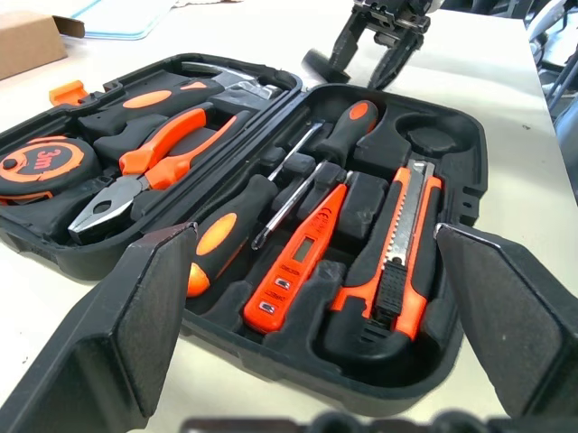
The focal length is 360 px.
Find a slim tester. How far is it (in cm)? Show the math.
Location: (298, 265)
Edge pixels: (285, 246), (315, 266)
Apparent size = √((315 − 285)² + (266 − 246)²) = 36 px
Actual size ≈ 1.8 cm
Distance = focal length × actual size ÷ apparent size = 360 × 1.8 ÷ 36 = 18.0 cm
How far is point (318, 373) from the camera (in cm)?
12.7
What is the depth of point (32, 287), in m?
0.179
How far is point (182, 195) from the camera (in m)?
0.194
